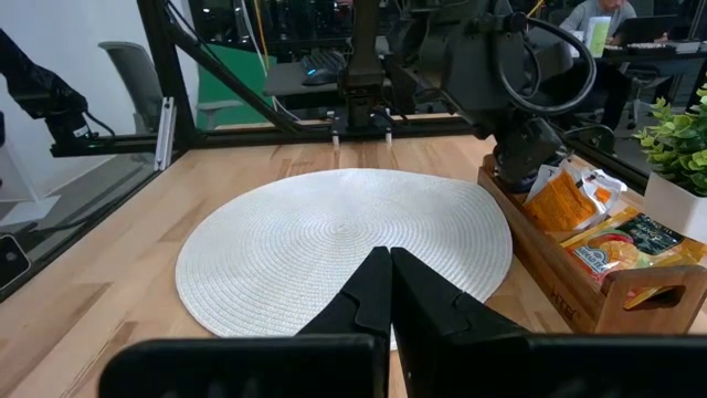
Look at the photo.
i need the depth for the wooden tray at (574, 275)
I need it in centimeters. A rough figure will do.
28 cm
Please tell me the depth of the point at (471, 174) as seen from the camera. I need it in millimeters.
559 mm
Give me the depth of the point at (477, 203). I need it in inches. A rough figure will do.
19 in
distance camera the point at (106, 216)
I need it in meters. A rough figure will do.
0.49 m
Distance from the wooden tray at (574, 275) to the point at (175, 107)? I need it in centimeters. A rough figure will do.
70 cm
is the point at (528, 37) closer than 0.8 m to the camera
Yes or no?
Yes
